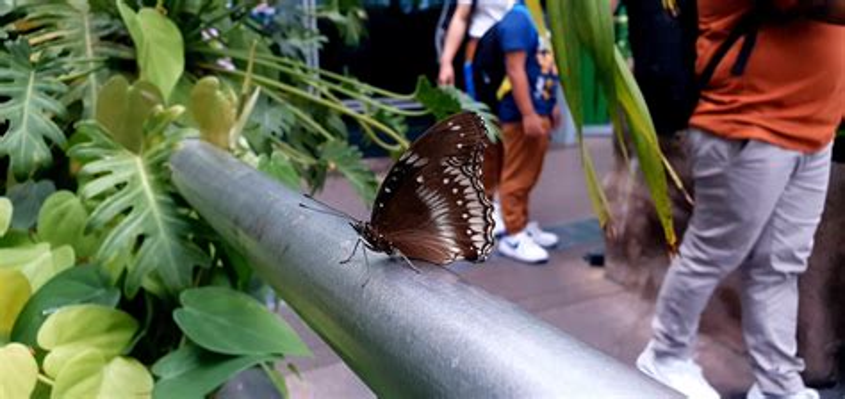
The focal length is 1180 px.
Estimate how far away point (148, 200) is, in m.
0.861
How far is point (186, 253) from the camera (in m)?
0.835
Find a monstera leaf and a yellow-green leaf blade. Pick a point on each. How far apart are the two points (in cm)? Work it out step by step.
Monstera leaf: pixel (138, 209), depth ≈ 85.0 cm
Yellow-green leaf blade: pixel (84, 333), depth ≈ 79.4 cm
Offset across the image ≈ 8.7 cm
Depth offset = 85.0 - 79.4 = 5.6 cm
Total distance = √(offset across the image² + depth offset²) = √(8.7² + 5.6²) = 10.3 cm
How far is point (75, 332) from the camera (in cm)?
78.9
